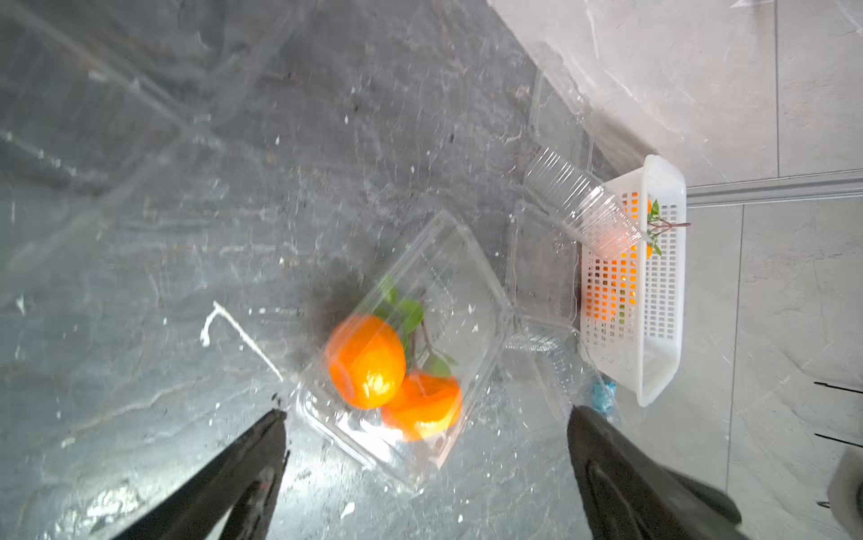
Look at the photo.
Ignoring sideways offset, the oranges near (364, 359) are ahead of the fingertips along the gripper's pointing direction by 0.088 metres.
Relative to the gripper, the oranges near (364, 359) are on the left.
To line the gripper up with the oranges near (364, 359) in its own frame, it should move 0.044 metres to the left and 0.058 metres down.
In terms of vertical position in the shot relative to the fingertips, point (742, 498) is further down.
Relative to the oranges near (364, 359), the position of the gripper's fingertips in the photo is lower.
